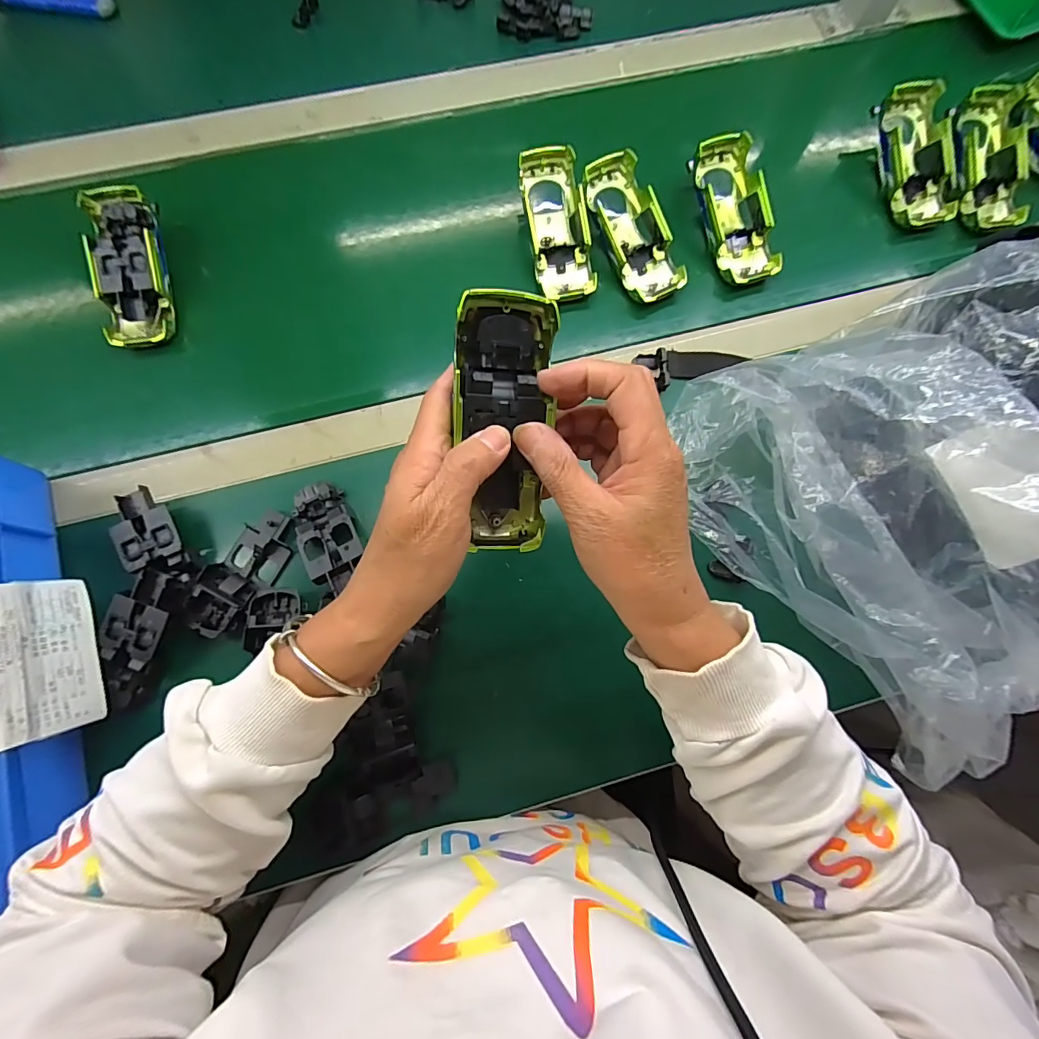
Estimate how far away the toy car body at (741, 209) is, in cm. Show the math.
Edge pixels: (717, 136), (755, 284)
Real span ≈ 14.6 cm
Span in pixels = √((755 − 717)² + (284 − 136)²) = 153 px
Focal length ≈ 470 px
Depth = focal length × real span / span in pixels = 470 × 14.6 / 153 = 44.8 cm
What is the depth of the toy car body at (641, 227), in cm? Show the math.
Edge pixels: (601, 157), (665, 298)
Real span ≈ 14.6 cm
Span in pixels = √((665 − 601)² + (298 − 157)²) = 155 px
Depth = focal length × real span / span in pixels = 470 × 14.6 / 155 = 44.3 cm
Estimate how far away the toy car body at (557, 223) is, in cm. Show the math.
Edge pixels: (543, 146), (570, 301)
Real span ≈ 14.7 cm
Span in pixels = √((570 − 543)² + (301 − 146)²) = 157 px
Depth = focal length × real span / span in pixels = 470 × 14.7 / 157 = 44.0 cm
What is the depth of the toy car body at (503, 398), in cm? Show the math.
Edge pixels: (508, 290), (498, 549)
Real span ≈ 14.0 cm
Span in pixels = √((508 − 498)² + (549 − 290)²) = 259 px
Depth = focal length × real span / span in pixels = 470 × 14.0 / 259 = 25.4 cm
